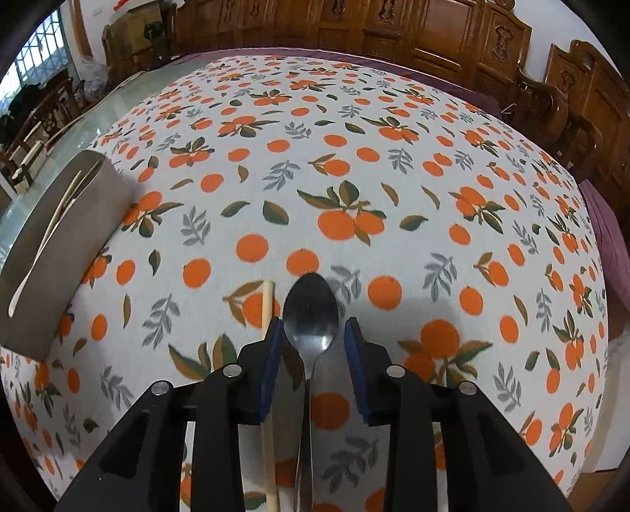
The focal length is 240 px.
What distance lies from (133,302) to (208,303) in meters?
0.063

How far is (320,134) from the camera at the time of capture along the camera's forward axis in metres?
0.213

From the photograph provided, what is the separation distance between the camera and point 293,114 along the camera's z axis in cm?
23.4

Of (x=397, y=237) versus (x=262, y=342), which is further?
(x=397, y=237)

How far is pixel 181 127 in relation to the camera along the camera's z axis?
0.776 feet

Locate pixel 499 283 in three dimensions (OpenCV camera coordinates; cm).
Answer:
(13.7, 1.3, 14.0)

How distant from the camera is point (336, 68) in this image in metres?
0.328

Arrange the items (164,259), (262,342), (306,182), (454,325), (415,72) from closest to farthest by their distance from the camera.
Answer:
(262,342) → (454,325) → (164,259) → (306,182) → (415,72)

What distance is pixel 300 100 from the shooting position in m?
0.253

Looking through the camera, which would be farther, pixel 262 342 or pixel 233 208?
pixel 233 208

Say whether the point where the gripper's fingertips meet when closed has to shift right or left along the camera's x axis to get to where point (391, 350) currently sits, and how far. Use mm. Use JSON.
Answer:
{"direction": "right", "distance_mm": 42}

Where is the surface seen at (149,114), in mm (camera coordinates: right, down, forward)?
(-279, -258, 280)

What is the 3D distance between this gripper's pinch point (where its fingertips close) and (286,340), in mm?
16

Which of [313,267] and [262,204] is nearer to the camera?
[313,267]

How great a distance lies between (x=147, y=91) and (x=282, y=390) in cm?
65.5

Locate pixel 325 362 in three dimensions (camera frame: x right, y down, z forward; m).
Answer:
(0.006, 0.051, 0.121)

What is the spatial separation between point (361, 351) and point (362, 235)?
0.087 meters

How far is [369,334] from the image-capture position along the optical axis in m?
0.127

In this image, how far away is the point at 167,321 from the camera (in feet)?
0.424

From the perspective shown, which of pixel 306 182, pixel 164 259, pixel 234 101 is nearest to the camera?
pixel 164 259

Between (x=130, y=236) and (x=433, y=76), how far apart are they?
3.476 feet

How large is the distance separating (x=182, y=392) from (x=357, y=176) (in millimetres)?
183

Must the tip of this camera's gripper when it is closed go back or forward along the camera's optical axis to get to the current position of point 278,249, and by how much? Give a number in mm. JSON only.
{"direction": "forward", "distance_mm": 23}

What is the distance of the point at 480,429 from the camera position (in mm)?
46

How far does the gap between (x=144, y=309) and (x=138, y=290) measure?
17 mm

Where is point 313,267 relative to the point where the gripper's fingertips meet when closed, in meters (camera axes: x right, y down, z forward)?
(-0.001, -0.036, 0.017)

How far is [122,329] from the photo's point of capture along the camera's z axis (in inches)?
4.91
